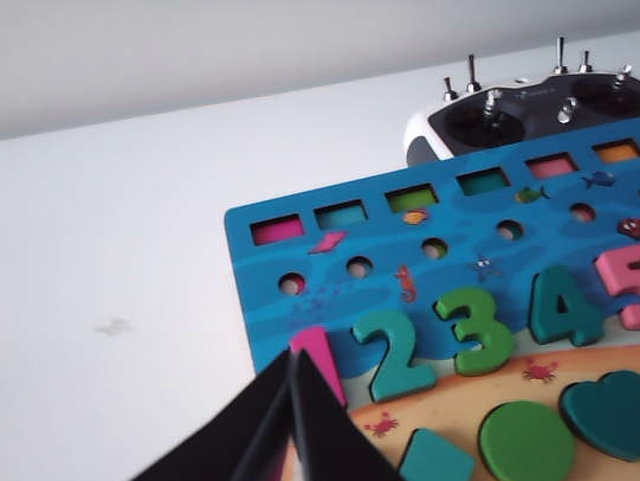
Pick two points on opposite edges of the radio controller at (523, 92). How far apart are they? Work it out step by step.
Actual span ≈ 16.0 cm
Edges: (412, 117), (629, 70)
Span in the image = √((629 - 412)² + (117 - 70)²) = 222 px
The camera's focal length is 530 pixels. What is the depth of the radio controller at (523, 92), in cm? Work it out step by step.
Depth = focal length · actual span / span in the image = 530 · 16.0 / 222 = 38.2 cm
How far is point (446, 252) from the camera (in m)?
0.28
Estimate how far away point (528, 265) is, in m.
0.27
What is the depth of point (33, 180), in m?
0.47
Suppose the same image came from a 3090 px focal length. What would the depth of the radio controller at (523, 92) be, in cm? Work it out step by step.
Depth = focal length · actual span / span in the image = 3090 · 16.0 / 222 = 222.7 cm
